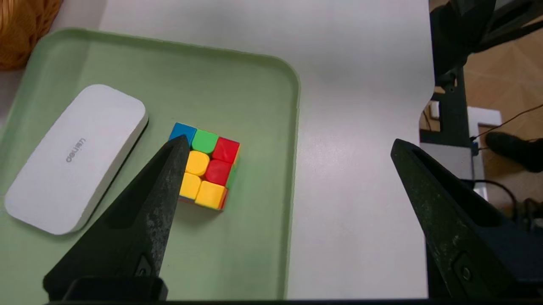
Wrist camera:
Question: From the multicoloured puzzle cube at (208, 167), in which camera directions and by how much does the green tray at (238, 76) lie? Left/right, up/down, forward/back please.
Answer: 1.3 centimetres right, 9.4 centimetres up, 8.5 centimetres forward

Question: When the flat white case at (76, 157) is moved to the green tray at (238, 76), is the motion up or down in the image?
Answer: up

Question: For a robot that picked up the flat white case at (76, 157), which way would it carry it to reach the multicoloured puzzle cube at (208, 167), left or right in the frame?
Answer: right

